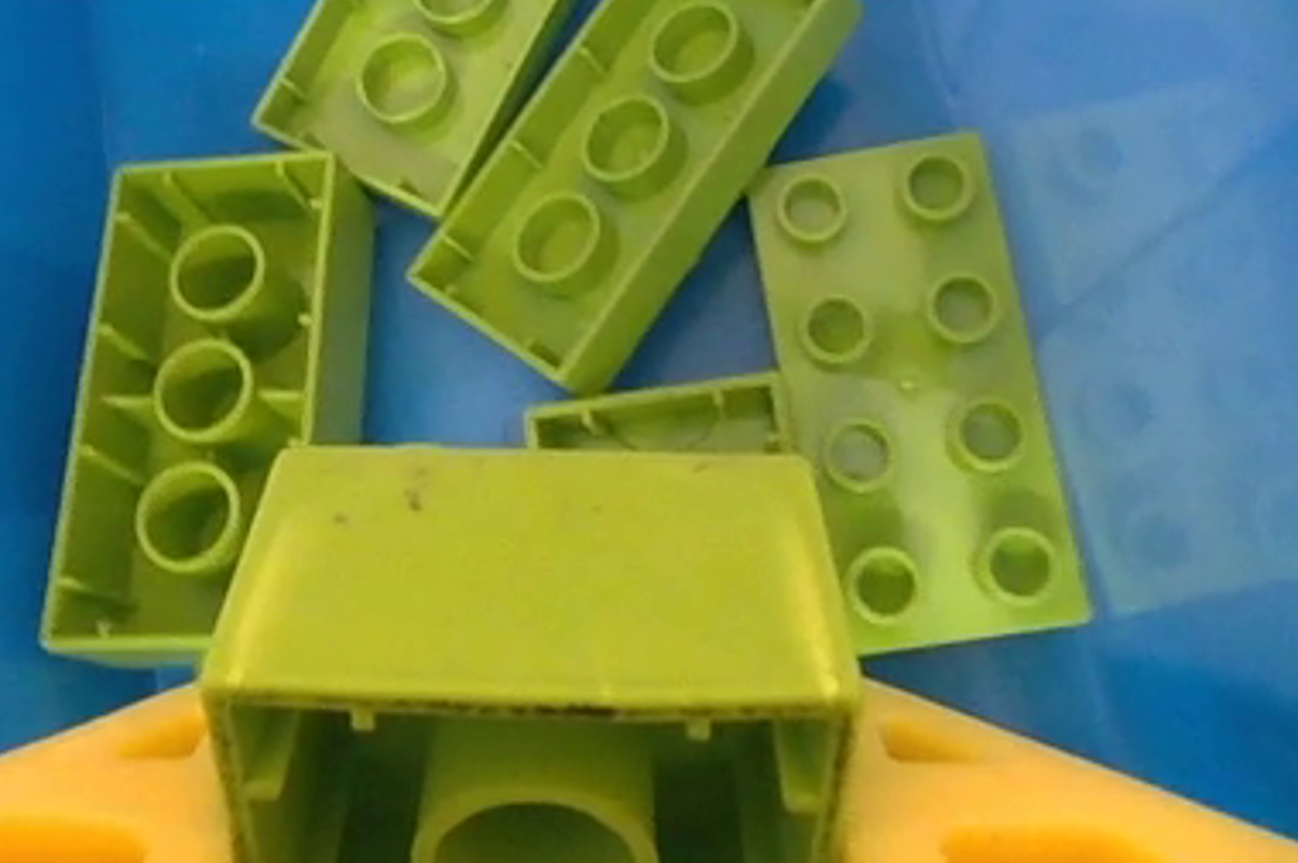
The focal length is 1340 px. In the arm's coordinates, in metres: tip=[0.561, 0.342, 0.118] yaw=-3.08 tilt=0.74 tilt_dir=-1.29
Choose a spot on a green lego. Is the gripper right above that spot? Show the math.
Green lego: at (535, 607)
Where the gripper would land: (560, 742)
Offset right in the picture ≈ 0.004 m
Offset up in the picture ≈ 0.010 m
Picture right, in the arm's axes = (cos(yaw), sin(yaw)) = (cos(-3.08), sin(-3.08)) = (-0.998, -0.062)
Picture up, in the arm's axes = (-sin(yaw), cos(yaw)) = (0.062, -0.998)
Move = offset right · picture right + offset up · picture up = 0.004 · (-0.998, -0.062) + 0.010 · (0.062, -0.998) = (-0.003, -0.010) m
Target = tip + move = (0.561, 0.342) + (-0.003, -0.010) = (0.558, 0.332) m
Distance to move = √((-0.003)² + (-0.010)²) = 0.010 m
Lined up (within 0.02 m)? 0.010 < 0.02, so yes
